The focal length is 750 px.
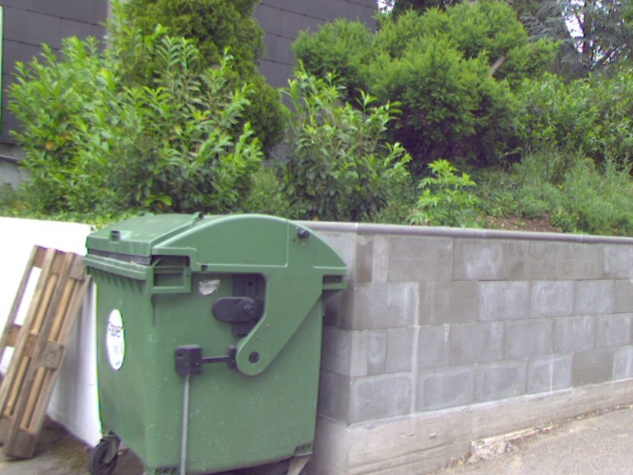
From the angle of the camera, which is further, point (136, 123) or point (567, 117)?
point (567, 117)

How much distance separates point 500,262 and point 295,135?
6.62 ft

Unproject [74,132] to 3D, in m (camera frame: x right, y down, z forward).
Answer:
(-1.64, -0.69, 5.42)

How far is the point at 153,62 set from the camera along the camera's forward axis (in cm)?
567

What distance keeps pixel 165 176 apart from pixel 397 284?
1.71m

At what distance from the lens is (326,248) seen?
3822 mm

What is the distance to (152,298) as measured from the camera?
3471mm

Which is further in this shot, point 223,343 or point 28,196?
point 28,196

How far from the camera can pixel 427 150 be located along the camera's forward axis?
781 cm

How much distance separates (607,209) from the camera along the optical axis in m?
7.66

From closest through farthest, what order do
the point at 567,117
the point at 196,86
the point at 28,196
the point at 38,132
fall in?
1. the point at 196,86
2. the point at 38,132
3. the point at 28,196
4. the point at 567,117

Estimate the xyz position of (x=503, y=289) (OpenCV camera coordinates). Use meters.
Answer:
(1.21, 0.32, 4.71)

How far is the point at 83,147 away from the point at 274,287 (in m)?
1.91

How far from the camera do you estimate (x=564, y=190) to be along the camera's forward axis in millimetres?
8566

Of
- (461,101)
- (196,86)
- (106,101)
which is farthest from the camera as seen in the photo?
(461,101)

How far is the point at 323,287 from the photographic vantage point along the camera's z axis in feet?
12.4

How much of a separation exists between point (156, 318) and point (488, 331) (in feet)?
7.03

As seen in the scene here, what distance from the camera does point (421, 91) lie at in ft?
22.7

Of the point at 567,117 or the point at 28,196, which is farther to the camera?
the point at 567,117

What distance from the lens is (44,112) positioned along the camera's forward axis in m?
7.31

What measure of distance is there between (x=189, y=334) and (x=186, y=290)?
0.66 ft

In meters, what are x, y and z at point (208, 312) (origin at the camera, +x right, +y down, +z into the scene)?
(-0.50, 0.34, 3.60)

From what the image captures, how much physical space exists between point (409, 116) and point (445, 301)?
312 cm
